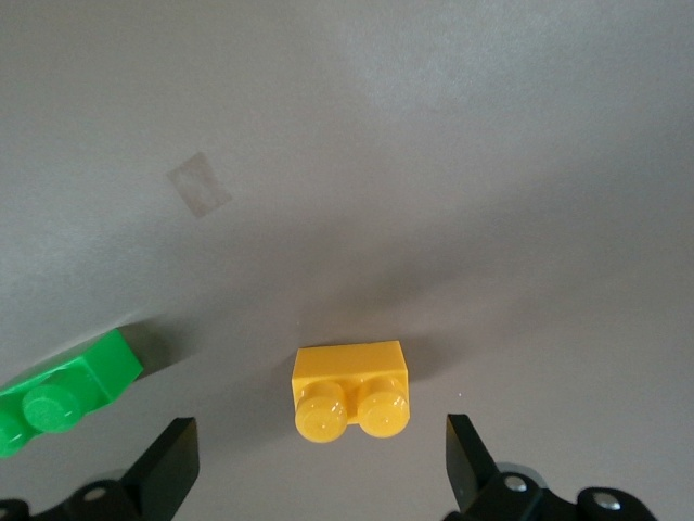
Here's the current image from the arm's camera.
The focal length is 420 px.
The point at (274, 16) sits 21 centimetres from the camera.
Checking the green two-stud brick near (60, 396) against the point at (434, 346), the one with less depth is the green two-stud brick near (60, 396).
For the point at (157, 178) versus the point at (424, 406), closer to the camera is the point at (157, 178).
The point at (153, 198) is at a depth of 23 centimetres.
